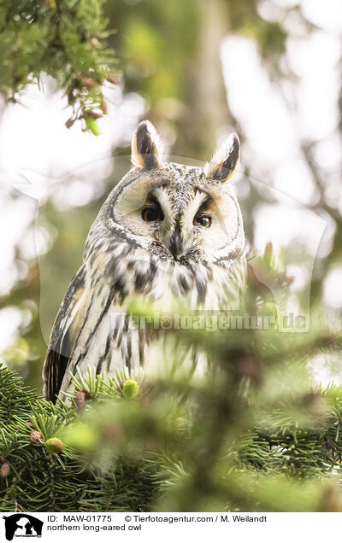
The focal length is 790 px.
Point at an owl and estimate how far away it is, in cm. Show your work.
Pixel: (148, 261)
Endpoints: (53, 399), (235, 136)
Apparent size = sqrt((235 - 53)**2 + (399 - 136)**2) = 320 px
Real size ~ 21.5 cm
Distance from the camera = focal length * real size / apparent size = 790 * 21.5 / 320 = 53.1 cm
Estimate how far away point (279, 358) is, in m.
0.325
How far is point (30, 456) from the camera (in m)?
0.408
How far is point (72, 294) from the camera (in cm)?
54.7
